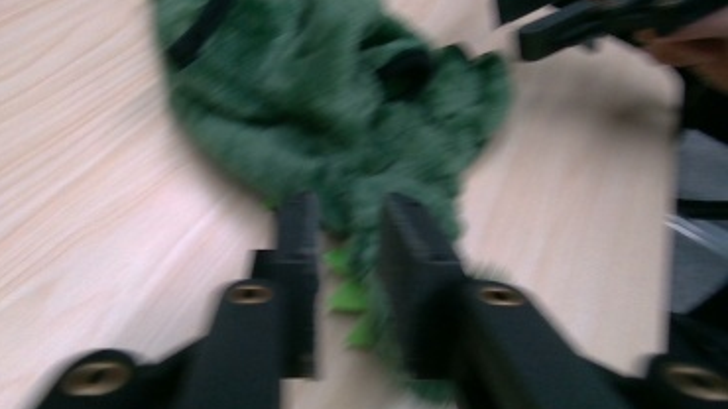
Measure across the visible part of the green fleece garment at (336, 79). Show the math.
Real size: about 12.6 cm
Edge pixels: (230, 174), (400, 22)
Size in the image = sqrt((400 - 230)^2 + (174 - 22)^2) = 228 px
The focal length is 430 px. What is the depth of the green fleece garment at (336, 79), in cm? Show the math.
Depth = focal length * real size / size in the image = 430 * 12.6 / 228 = 23.8 cm
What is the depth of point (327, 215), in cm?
20.3
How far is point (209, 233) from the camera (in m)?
0.203
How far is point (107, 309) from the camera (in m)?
0.175
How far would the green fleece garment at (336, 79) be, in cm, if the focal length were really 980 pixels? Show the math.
Depth = focal length * real size / size in the image = 980 * 12.6 / 228 = 54.2 cm
